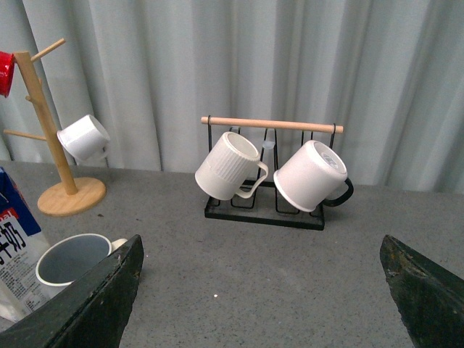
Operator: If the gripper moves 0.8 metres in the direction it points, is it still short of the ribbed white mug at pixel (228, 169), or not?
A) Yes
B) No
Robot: B)
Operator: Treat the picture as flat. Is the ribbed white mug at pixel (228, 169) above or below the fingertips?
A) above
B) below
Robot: A)
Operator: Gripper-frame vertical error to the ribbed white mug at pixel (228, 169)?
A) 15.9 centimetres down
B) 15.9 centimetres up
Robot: A)
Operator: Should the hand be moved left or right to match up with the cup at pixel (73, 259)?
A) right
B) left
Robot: B)
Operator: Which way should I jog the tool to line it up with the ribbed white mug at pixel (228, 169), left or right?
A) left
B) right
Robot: A)
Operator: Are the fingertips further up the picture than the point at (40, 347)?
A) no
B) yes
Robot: B)
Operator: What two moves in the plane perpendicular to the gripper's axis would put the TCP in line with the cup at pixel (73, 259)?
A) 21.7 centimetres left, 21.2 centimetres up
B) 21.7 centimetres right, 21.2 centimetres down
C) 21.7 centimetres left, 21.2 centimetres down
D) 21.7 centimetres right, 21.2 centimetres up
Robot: C)
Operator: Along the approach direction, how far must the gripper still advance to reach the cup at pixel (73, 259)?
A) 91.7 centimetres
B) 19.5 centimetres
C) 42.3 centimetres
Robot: B)
